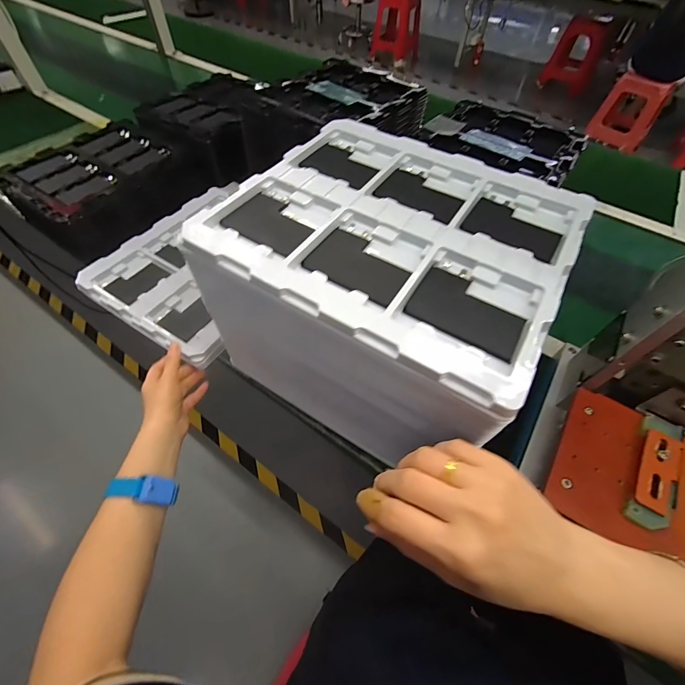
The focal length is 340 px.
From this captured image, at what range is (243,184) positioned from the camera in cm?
34.9

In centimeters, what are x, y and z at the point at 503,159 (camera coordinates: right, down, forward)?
(22.6, -25.7, 47.3)

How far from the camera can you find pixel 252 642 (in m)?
0.691

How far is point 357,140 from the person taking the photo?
0.415 m

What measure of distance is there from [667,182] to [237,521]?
1.454 meters

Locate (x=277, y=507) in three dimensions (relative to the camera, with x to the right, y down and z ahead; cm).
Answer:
(-20.2, 51.3, 104.7)

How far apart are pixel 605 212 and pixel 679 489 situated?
62.1cm

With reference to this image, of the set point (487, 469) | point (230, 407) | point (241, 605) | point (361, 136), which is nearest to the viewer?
point (487, 469)

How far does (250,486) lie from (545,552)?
3.422 feet

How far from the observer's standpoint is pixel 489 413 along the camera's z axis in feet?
0.751

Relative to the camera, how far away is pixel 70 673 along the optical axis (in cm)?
25.5

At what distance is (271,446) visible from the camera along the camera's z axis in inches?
44.45

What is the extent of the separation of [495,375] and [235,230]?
0.836 feet

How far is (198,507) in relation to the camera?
40.62 inches

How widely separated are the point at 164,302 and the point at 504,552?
529mm

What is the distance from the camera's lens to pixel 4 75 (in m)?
0.896

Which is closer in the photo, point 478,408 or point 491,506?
point 491,506

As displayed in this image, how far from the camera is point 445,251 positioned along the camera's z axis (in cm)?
30.4

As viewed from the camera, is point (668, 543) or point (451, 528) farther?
point (668, 543)

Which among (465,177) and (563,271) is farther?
(465,177)

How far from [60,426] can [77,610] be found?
115.6cm

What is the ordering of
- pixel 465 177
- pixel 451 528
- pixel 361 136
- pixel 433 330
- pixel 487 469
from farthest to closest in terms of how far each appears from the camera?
pixel 361 136, pixel 465 177, pixel 433 330, pixel 487 469, pixel 451 528

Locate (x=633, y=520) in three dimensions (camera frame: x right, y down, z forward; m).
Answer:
(0.249, 0.152, 0.288)
